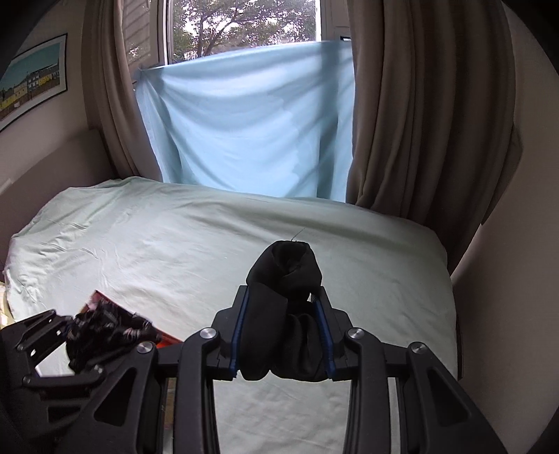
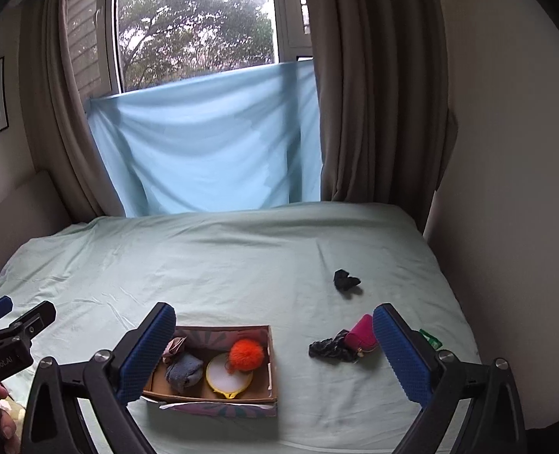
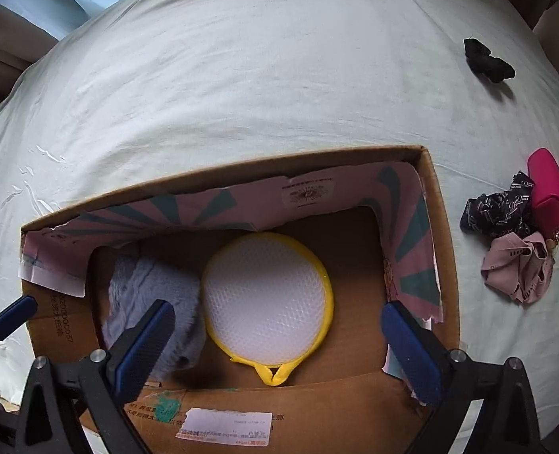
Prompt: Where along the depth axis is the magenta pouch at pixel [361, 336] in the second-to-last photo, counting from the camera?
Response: Roughly 17.0 inches

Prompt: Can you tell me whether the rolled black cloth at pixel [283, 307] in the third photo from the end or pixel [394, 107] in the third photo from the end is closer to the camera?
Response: The rolled black cloth at pixel [283, 307] in the third photo from the end

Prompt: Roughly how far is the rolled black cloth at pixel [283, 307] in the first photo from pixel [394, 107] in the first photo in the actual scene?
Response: Roughly 23.2 inches

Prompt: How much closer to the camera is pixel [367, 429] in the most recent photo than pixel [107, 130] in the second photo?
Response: 33.5 inches

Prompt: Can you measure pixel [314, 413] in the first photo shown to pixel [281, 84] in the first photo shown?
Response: Roughly 39.5 inches

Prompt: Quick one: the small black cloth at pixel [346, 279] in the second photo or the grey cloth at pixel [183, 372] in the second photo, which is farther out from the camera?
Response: The small black cloth

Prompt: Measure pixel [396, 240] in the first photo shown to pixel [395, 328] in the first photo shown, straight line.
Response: Roughly 10.2 inches

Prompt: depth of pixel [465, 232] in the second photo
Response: Roughly 26.9 inches

